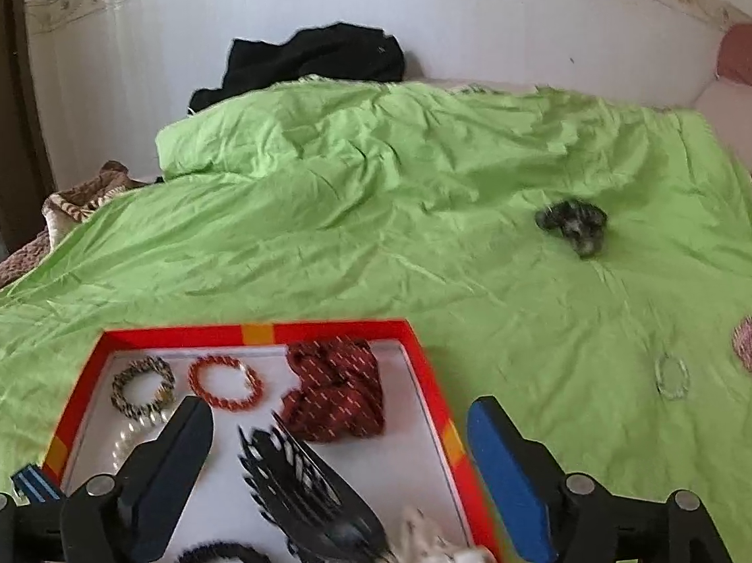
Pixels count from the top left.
Would a coin placed midway between the dark scrunchie @ column 573, row 222 and the red scrunchie @ column 335, row 388 be on the right of the red scrunchie @ column 335, row 388 in the photo? Answer: yes
If a robot asked for the item further right, in the camera's view, chose wrongly, which did it take, the red scrunchie @ column 335, row 388 or the dark scrunchie @ column 573, row 222? Answer: the red scrunchie
If the red scrunchie @ column 335, row 388 and the dark scrunchie @ column 573, row 222 swapped places, would the red scrunchie @ column 335, row 388 end up closer to the camera than it is now? Answer: no
If the dark scrunchie @ column 573, row 222 were picked up and set down right beside the red scrunchie @ column 335, row 388, would it have moved mostly toward the camera or away from the camera? Answer: toward the camera
